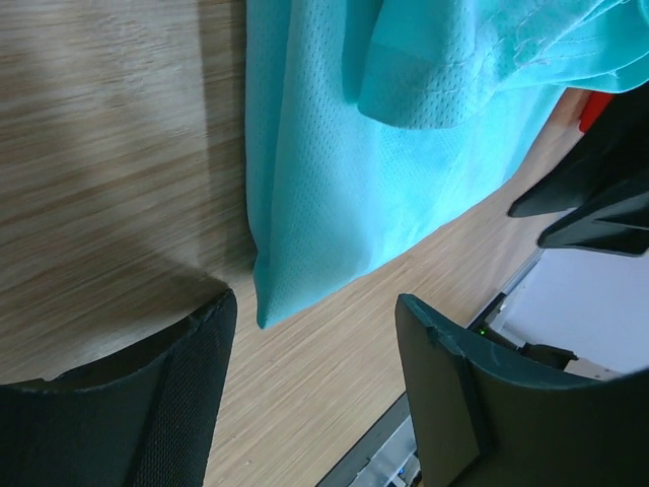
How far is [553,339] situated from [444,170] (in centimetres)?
85.2

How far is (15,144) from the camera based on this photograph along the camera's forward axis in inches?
3.02

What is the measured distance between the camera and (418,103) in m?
0.101

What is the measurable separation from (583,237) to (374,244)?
189 millimetres

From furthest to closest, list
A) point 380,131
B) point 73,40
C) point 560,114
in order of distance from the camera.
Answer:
1. point 560,114
2. point 380,131
3. point 73,40

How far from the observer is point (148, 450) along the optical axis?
0.073 m

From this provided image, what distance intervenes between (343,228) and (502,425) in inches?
3.68

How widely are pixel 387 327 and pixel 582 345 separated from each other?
0.733 m

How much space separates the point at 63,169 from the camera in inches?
3.35

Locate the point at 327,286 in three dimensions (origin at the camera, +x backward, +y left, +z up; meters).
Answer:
(-0.159, -0.001, -0.016)

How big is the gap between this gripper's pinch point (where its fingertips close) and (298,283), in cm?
0.9

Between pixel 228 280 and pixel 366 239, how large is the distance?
2.24 inches

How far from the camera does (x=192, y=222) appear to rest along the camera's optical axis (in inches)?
4.66

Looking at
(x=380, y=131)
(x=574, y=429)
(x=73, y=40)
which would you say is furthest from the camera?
(x=380, y=131)

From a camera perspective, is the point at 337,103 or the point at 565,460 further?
the point at 337,103

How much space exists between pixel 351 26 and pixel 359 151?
0.040 m

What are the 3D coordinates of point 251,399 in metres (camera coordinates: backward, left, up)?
(-0.207, 0.038, -0.080)

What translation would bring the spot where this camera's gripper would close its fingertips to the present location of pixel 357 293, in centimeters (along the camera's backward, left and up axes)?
(-8.6, -2.2, -1.0)

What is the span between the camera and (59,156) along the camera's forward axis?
0.083m

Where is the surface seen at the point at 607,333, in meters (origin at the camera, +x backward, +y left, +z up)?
(-0.788, -0.565, -0.175)

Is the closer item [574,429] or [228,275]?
[574,429]

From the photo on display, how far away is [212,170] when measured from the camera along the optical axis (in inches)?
4.49

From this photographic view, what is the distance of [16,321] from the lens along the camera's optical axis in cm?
9.5

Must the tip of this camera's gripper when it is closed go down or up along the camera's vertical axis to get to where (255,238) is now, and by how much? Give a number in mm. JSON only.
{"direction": "up", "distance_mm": 20}

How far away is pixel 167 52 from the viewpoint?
0.088m

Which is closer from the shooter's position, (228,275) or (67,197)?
(67,197)

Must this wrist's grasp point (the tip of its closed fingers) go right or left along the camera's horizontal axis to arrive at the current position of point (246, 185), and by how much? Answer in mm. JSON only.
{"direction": "left", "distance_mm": 21}
